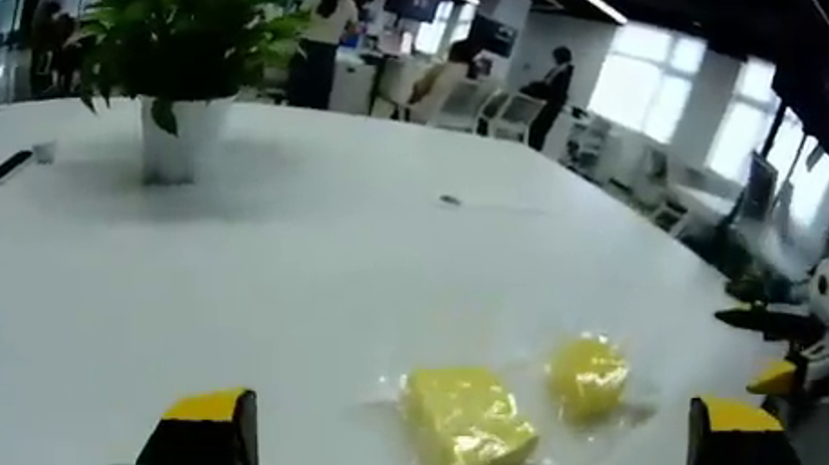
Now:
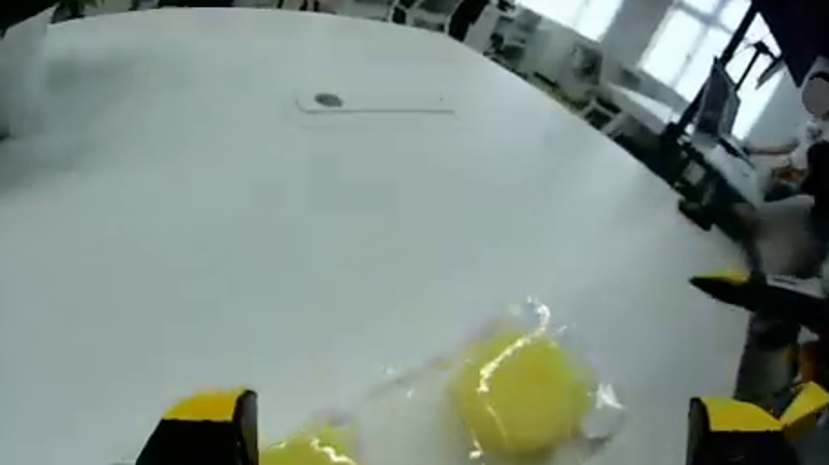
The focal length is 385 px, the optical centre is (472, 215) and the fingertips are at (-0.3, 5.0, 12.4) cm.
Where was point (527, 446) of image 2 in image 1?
[591, 408]
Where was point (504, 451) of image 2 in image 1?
[577, 409]
